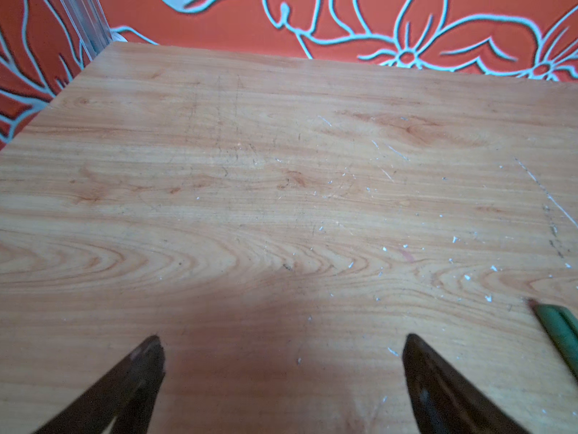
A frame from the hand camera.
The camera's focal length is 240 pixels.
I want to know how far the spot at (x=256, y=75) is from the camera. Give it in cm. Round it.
34 cm
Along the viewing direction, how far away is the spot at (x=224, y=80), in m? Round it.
0.33 m
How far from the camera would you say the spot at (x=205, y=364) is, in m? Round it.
0.15 m
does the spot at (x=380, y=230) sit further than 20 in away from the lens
no
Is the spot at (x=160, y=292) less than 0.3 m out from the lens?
yes
